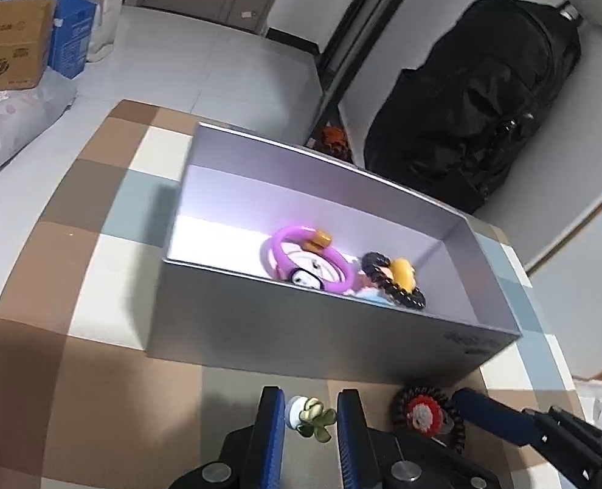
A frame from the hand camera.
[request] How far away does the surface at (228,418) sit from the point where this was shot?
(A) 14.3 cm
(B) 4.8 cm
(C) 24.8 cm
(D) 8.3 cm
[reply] A
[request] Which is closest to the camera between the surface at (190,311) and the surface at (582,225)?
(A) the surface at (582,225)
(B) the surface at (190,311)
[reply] B
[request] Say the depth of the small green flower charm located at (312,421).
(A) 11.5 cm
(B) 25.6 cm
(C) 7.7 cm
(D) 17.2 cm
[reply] A
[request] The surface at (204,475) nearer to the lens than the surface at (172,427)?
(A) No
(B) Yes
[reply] B
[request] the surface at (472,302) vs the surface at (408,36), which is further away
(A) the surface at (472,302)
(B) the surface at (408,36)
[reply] B
